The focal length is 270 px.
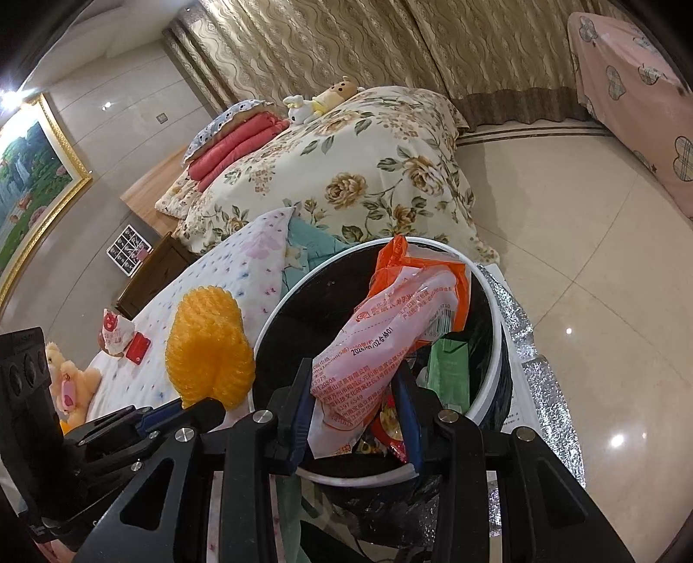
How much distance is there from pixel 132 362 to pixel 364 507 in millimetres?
458

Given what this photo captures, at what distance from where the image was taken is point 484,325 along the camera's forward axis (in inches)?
6.46

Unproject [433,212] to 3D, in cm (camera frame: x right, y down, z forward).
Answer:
(23.6, -24.8, 72.8)

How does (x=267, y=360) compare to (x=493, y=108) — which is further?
(x=493, y=108)

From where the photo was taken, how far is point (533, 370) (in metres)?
0.32

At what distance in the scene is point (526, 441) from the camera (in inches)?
2.38

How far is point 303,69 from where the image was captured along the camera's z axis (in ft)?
4.51

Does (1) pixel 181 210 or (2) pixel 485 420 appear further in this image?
(1) pixel 181 210

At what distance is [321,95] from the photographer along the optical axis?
1.03 metres

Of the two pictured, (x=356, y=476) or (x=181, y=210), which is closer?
(x=356, y=476)

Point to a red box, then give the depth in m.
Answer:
(137,346), 0.326 m

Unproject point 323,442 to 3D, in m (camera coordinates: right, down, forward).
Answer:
(-0.013, 0.065, 0.107)

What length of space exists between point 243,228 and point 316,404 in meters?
0.39

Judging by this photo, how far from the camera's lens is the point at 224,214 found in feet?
3.64

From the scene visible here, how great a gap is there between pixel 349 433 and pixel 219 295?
11.2 cm

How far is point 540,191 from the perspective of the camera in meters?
0.81

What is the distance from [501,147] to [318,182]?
1083 mm

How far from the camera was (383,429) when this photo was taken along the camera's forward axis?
121 mm

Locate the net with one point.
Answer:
(210, 351)
